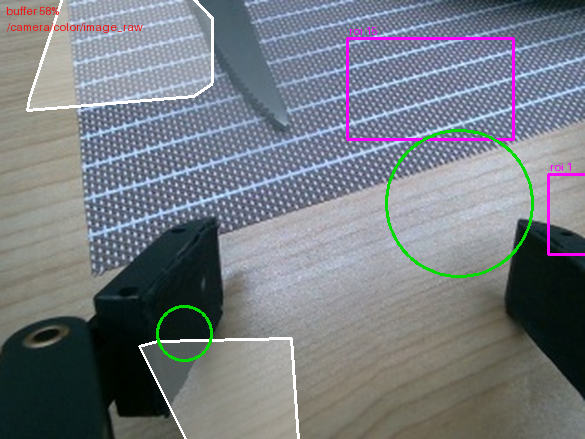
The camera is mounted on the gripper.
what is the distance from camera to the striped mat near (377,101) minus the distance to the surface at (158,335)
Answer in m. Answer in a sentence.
Measured from the camera, the striped mat near (377,101) sits behind the surface at (158,335) by 0.067 metres.
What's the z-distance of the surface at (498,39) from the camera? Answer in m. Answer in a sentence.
The camera sees the surface at (498,39) at a depth of 0.146 metres.
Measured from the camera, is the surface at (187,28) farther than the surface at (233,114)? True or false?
true
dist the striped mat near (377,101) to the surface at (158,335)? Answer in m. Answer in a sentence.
The distance of the striped mat near (377,101) from the surface at (158,335) is about 0.103 metres.
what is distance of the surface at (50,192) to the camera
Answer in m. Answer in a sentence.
The surface at (50,192) is at a depth of 0.125 metres.
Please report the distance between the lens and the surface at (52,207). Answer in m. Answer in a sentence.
The z-distance from the camera to the surface at (52,207) is 0.122 metres.
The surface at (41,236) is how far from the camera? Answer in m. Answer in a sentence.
The depth of the surface at (41,236) is 0.118 metres.
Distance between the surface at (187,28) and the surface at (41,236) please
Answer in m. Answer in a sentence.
A string stretched from the surface at (187,28) to the surface at (41,236) would measure 0.095 metres.
